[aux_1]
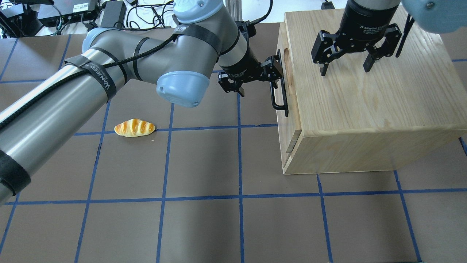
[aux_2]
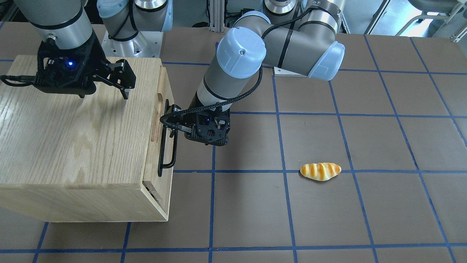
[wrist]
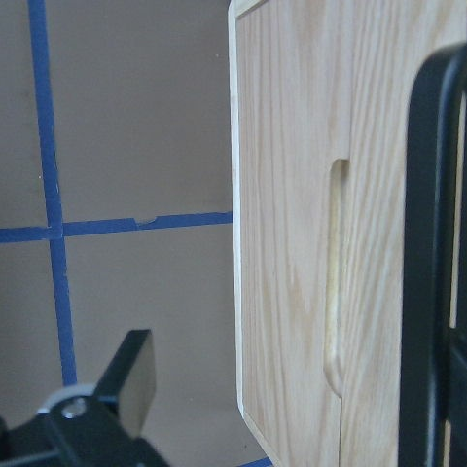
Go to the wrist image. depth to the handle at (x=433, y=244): 12.6 cm.
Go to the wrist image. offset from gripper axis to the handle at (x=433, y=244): 3.8 cm to the right and 4.1 cm up.
